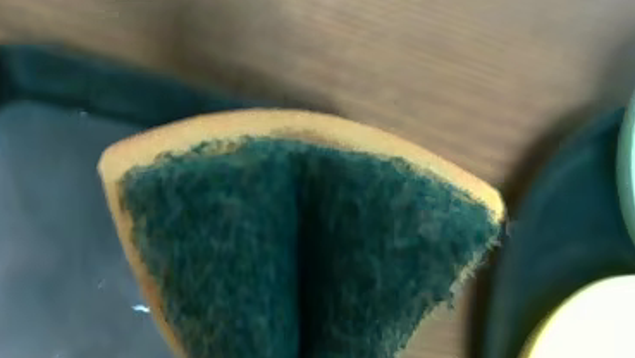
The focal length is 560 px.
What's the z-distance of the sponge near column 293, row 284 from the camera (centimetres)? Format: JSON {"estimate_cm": 7.4}
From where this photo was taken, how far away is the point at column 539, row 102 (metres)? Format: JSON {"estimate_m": 0.352}
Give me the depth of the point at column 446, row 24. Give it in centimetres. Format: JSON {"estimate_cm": 33.8}
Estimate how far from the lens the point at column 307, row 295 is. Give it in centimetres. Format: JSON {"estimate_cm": 7.6}
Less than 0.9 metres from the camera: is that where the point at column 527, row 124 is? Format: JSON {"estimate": true}
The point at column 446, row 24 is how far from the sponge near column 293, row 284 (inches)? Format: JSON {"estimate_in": 11.6}
